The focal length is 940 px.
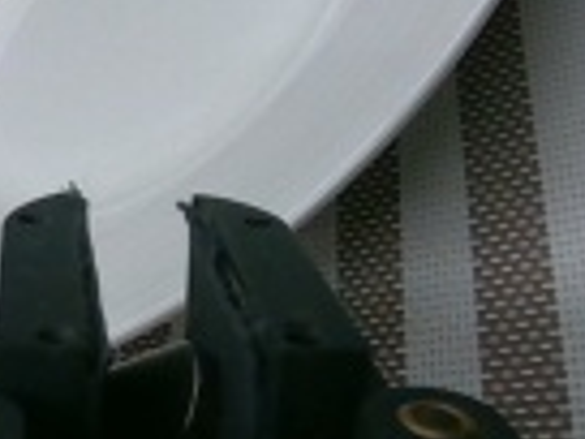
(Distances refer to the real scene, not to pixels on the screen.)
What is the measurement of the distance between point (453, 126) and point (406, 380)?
0.154ft

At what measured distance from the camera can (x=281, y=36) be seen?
0.197 m

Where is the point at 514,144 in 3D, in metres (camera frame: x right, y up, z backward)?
(0.035, 0.013, -0.169)

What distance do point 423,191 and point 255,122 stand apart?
32 mm

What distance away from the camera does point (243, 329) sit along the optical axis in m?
0.080

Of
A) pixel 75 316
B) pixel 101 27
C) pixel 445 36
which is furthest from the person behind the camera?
pixel 101 27

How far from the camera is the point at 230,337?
8.3cm

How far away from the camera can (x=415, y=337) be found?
0.522ft

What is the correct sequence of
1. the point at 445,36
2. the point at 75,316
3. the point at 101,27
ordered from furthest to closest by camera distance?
the point at 101,27 > the point at 445,36 > the point at 75,316

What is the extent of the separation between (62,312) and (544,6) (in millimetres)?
127

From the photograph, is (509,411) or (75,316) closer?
(75,316)

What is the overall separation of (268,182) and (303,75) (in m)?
0.024

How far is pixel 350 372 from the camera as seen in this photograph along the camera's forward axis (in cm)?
7.7

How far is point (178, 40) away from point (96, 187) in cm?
3.9

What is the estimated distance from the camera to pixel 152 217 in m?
0.160

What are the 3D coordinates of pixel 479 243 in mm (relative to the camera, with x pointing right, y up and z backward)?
(29, -4, -162)

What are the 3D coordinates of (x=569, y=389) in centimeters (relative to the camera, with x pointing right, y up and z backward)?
(3.7, -2.4, -14.5)

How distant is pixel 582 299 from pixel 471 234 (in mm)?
21

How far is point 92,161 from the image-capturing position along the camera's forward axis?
0.682ft

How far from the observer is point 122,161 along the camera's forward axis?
20.3 centimetres

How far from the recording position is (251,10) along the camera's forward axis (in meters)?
0.206
